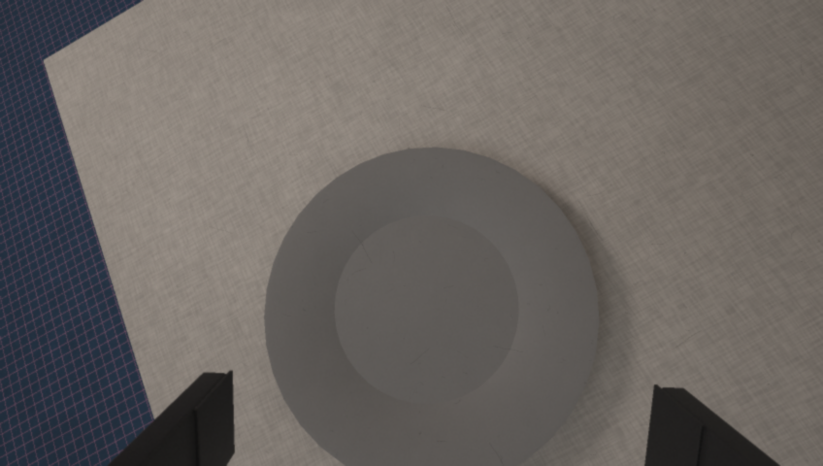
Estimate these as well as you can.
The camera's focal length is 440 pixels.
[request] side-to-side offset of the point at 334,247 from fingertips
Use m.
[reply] left by 0.064 m
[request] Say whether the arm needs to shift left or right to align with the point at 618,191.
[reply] right
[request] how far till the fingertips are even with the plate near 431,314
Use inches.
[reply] 7.2 in
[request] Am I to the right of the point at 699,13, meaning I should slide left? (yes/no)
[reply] no
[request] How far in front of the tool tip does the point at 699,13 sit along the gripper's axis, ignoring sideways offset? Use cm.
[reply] 23.2 cm
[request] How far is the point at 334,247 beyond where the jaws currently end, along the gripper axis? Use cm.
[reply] 20.6 cm
